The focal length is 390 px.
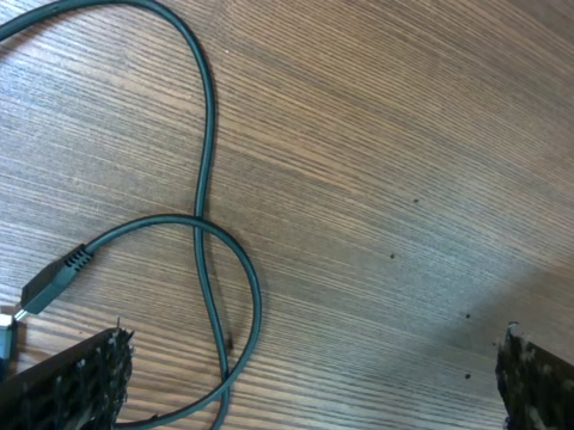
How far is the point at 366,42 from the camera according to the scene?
9.19 inches

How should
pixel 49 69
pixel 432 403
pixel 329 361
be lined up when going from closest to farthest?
pixel 49 69 → pixel 329 361 → pixel 432 403

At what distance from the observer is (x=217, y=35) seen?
22.1 cm

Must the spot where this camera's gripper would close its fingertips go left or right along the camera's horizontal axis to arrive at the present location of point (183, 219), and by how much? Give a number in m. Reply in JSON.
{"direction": "left", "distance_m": 0.067}

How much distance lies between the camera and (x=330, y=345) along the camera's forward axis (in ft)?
0.899

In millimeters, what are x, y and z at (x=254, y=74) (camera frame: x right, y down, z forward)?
(-19, -82, 228)

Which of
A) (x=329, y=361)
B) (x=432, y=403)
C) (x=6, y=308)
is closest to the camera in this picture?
(x=6, y=308)

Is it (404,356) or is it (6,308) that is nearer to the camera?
(6,308)

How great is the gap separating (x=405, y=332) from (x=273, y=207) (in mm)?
139

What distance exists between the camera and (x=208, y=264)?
0.248m

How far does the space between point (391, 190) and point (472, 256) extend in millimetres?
85

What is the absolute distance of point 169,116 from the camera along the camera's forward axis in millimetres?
226

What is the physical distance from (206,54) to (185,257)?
0.120 meters

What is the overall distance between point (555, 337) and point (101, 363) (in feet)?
1.162

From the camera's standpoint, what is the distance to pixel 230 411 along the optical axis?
0.896 feet

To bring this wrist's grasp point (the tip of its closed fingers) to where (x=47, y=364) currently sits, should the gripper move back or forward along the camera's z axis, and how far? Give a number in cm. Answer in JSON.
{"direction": "back", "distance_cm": 1.9}

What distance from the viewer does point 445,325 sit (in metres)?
0.287

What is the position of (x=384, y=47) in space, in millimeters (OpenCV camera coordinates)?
(61, -104, 236)

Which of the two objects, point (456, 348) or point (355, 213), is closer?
point (355, 213)

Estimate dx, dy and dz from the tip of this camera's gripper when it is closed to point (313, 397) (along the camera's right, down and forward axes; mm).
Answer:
(13, 99, 187)

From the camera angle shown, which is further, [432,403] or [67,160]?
[432,403]

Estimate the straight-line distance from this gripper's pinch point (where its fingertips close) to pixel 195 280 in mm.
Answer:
167

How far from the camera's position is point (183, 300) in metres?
0.250

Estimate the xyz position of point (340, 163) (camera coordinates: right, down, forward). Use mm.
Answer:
(34, -33, 247)

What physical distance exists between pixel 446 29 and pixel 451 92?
0.129 feet

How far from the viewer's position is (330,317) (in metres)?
0.269

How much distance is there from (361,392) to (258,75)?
23.5cm
